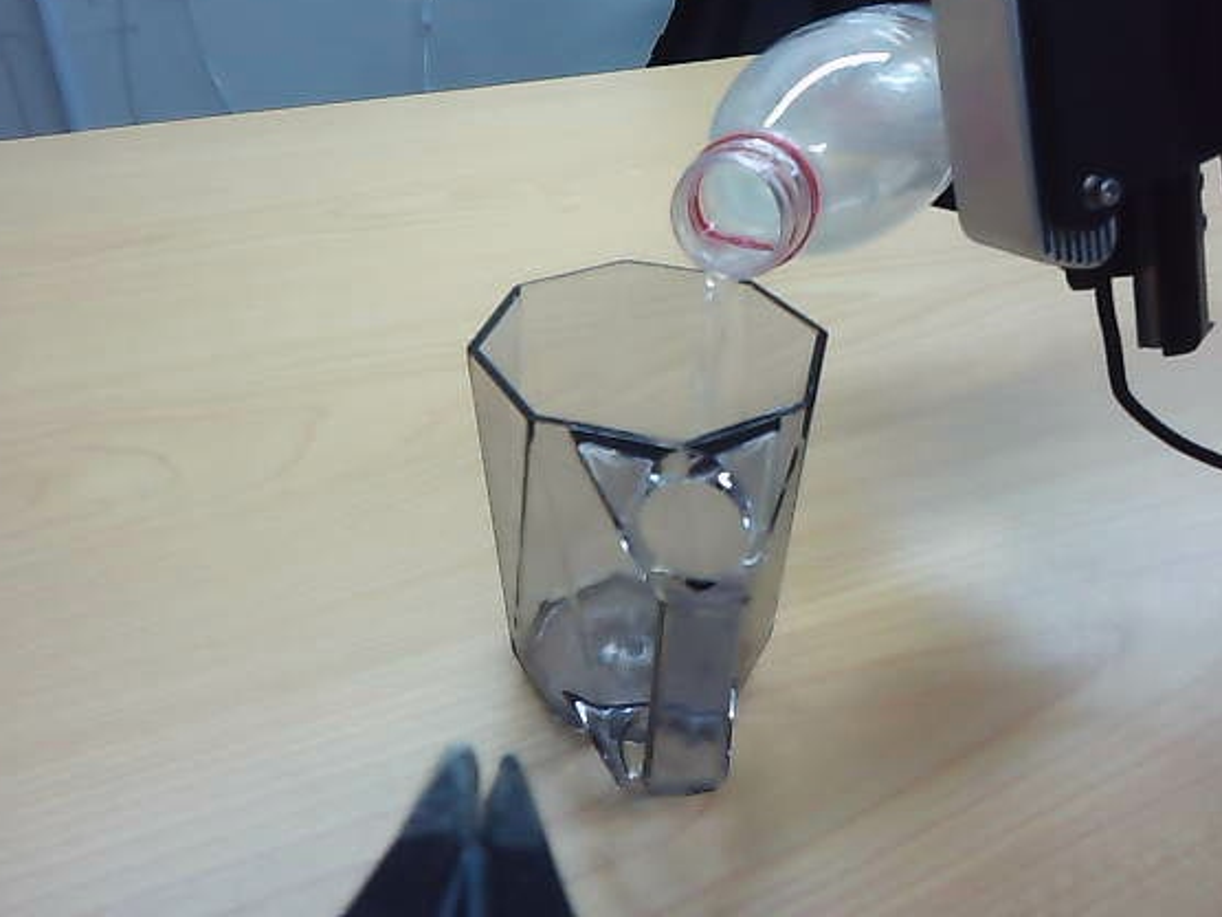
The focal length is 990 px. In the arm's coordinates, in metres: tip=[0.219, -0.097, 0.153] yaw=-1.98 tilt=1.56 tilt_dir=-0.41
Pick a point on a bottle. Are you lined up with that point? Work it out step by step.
Bottle: at (829, 148)
Where the gripper would land if it went straight down: below the picture
Error right in the picture ~ 0.068 m
Error up in the picture ~ 0.175 m
Picture right, in the arm's axes = (cos(yaw), sin(yaw)) = (cos(-1.98), sin(-1.98)) = (-0.398, -0.917)
Picture up, in the arm's axes = (-sin(yaw), cos(yaw)) = (0.917, -0.398)
Move = error right * picture right + error up * picture up = 0.068 * (-0.398, -0.917) + 0.175 * (0.917, -0.398) = (0.133, -0.132) m
Target = tip + move = (0.219, -0.097) + (0.133, -0.132) = (0.352, -0.229) m
Distance to move = sqrt(0.133**2 + (-0.132)**2) = 0.187 m
Lined up (within 0.02 m)? 0.187 >= 0.02, so no
